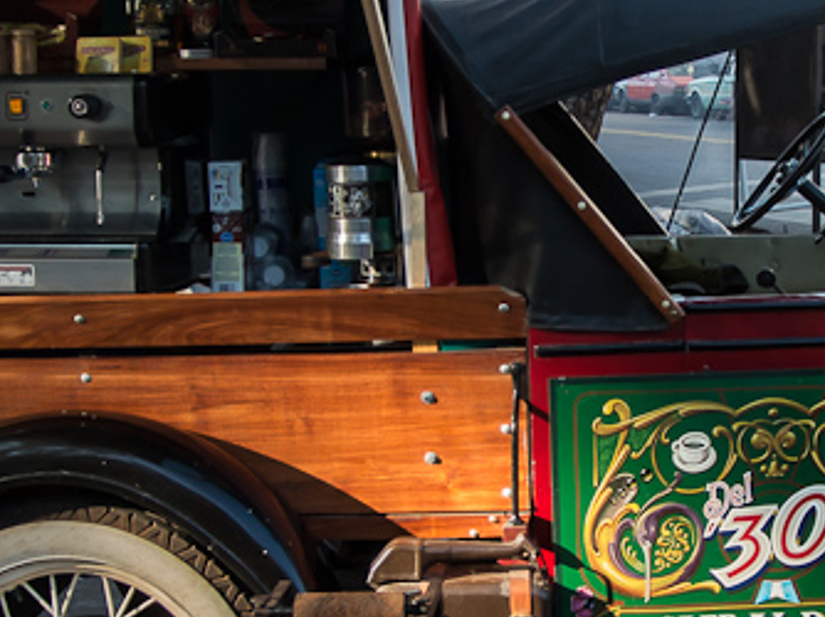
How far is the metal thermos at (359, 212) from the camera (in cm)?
395.7
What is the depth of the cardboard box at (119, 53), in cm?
397.9
